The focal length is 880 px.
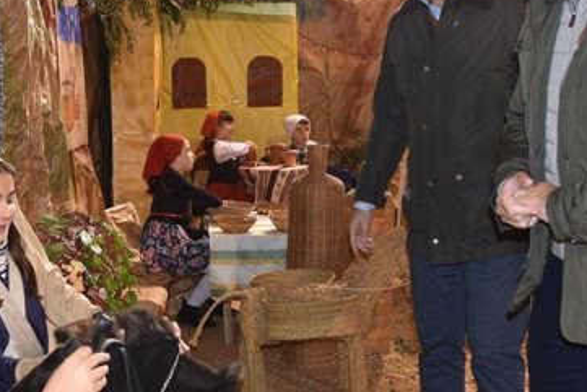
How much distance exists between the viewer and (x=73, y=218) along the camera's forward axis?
184 inches

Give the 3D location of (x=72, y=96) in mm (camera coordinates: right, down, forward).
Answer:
(-1899, -853, 7478)

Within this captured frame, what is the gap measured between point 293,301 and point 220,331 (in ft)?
6.47

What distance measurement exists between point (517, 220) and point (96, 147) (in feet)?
27.4

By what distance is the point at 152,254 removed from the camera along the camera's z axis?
19.9ft

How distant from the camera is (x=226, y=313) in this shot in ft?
19.1

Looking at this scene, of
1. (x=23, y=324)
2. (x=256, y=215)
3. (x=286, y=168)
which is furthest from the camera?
(x=286, y=168)

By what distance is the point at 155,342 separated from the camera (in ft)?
7.22

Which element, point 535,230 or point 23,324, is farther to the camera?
point 23,324

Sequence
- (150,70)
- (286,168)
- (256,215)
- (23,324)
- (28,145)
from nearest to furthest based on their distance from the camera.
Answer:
(23,324), (28,145), (256,215), (286,168), (150,70)

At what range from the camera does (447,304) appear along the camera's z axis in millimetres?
3317

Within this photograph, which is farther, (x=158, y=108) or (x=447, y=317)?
(x=158, y=108)

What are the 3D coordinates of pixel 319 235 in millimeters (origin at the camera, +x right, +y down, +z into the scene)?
(143, 220, 4987)

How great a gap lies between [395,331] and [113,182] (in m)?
4.97

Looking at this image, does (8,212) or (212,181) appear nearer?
(8,212)

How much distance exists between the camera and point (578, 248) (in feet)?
7.19

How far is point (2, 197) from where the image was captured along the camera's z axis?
2.77 metres

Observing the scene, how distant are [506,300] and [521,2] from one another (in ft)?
3.44

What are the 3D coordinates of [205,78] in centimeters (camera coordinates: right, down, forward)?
(-113, -150, 1129)

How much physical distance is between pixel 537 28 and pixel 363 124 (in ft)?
33.2

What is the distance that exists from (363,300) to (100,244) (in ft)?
4.55

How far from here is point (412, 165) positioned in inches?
132

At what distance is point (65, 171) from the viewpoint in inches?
209
